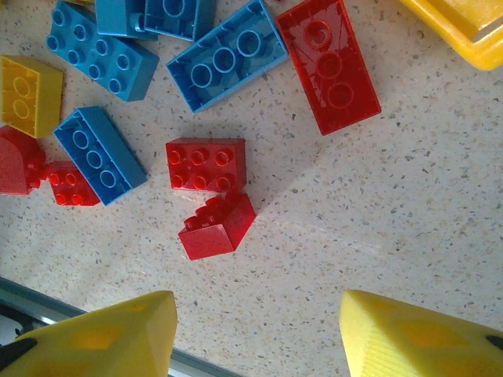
length of the blue brick @ [95, 145] ... 62 mm.
est. distance the long red lego @ [201, 164] to the blue brick @ [95, 145] ... 83 mm.
the long red lego @ [201, 164] longest dimension ... 50 mm.
